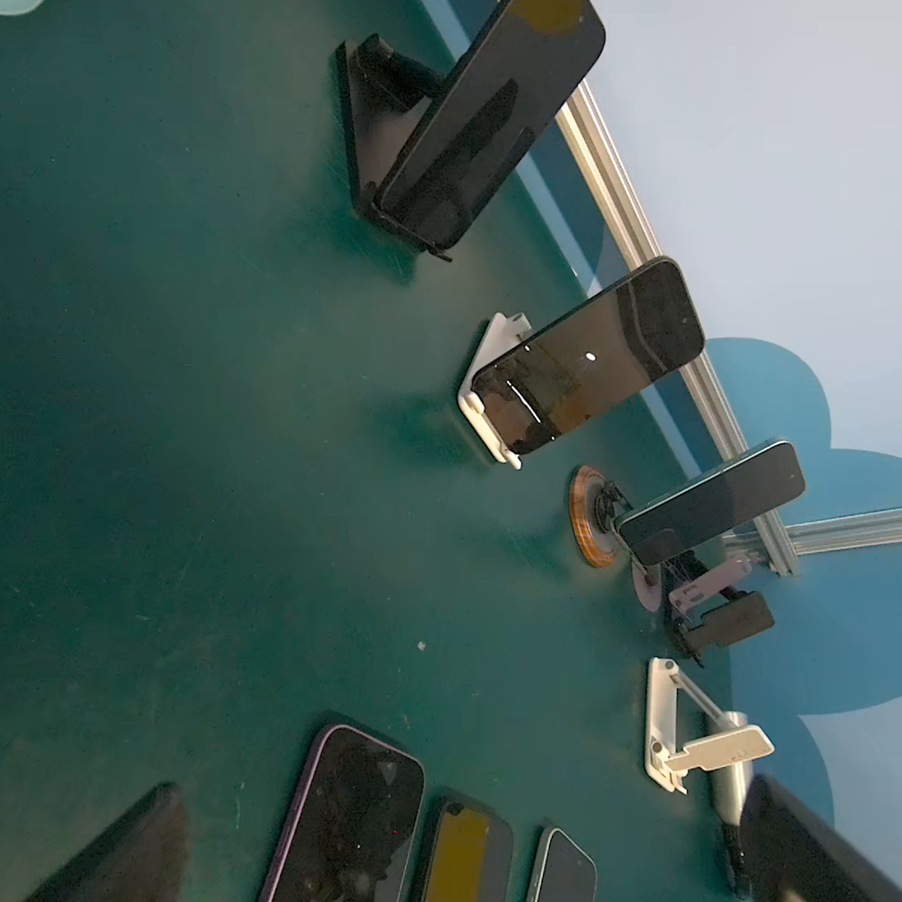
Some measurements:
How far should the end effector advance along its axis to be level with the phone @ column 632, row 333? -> approx. 283 mm
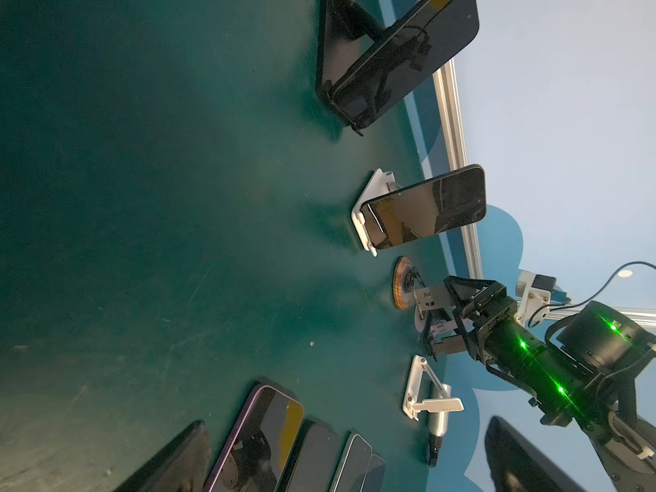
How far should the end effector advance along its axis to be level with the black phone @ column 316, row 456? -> approx. 124 mm
